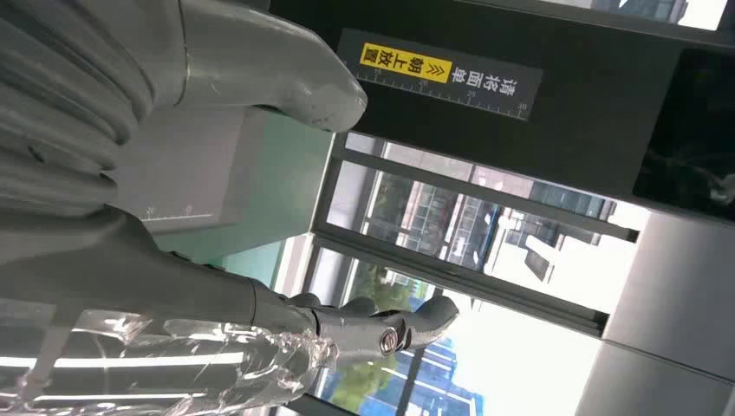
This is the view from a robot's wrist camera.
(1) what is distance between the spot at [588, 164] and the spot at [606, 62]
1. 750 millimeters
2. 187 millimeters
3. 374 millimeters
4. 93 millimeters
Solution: 4
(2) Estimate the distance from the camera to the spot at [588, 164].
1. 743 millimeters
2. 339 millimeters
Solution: 2
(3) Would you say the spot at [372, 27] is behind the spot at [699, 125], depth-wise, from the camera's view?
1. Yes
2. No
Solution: 1
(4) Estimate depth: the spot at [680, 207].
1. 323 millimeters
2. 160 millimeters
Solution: 1
